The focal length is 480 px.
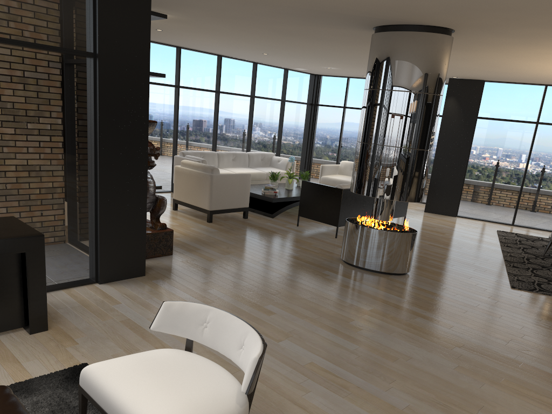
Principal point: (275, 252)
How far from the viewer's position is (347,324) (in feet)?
13.7

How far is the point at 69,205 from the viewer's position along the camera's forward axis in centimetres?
421

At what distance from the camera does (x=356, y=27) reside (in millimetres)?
5388

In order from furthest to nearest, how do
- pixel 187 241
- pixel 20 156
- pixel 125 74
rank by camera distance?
pixel 187 241 > pixel 125 74 > pixel 20 156

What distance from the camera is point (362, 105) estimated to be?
5543 millimetres

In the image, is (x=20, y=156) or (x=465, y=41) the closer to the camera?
(x=20, y=156)

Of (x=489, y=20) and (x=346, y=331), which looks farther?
(x=489, y=20)

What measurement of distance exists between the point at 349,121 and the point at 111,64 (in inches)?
333

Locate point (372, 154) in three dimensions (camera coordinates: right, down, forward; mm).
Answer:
(1105, -1121, 5437)

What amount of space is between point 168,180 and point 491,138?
6525 mm

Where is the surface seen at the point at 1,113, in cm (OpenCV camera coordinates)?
(-211, -107, 365)

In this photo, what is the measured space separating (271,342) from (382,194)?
8.34ft

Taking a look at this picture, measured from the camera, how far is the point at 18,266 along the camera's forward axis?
3350mm

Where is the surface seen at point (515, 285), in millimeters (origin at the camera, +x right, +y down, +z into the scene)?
(2879, 395, 5731)

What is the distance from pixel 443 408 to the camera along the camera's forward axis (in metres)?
3.06

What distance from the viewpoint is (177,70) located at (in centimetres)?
901

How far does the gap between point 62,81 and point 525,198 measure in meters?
8.80

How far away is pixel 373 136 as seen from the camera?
5396 millimetres

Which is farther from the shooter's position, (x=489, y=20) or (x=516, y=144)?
(x=516, y=144)

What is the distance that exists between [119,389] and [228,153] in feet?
27.2

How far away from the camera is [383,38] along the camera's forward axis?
5154 mm

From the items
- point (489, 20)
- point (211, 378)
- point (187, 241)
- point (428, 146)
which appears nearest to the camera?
point (211, 378)

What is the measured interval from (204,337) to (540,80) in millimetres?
8477
